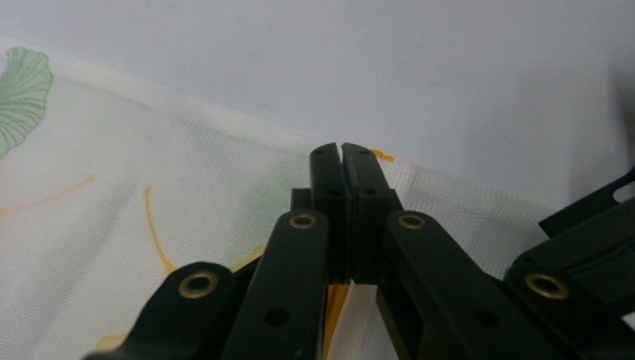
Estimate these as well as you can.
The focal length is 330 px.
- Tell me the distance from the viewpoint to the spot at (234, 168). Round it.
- 0.11 m or so.
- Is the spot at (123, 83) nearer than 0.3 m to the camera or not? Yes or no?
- yes
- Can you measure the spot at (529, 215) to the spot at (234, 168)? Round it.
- Close to 0.10 m.
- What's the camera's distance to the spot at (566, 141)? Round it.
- 0.12 m, roughly.
